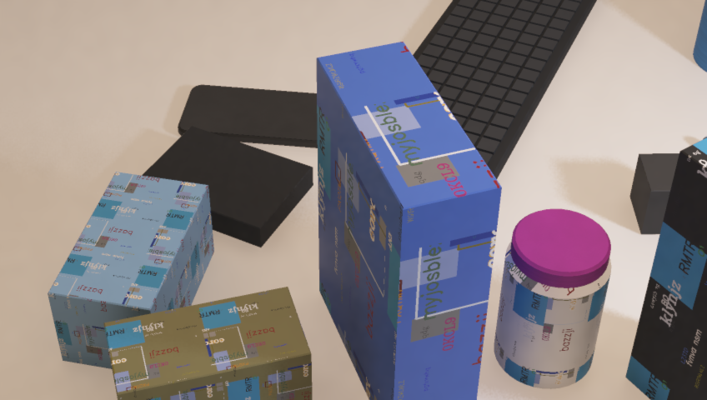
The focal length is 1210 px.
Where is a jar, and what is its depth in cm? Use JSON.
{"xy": [552, 297], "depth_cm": 79.0}
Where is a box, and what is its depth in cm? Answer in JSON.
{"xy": [237, 182], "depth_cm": 99.0}
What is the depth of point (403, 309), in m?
0.73
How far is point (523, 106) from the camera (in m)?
1.08
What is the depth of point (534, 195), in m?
1.01
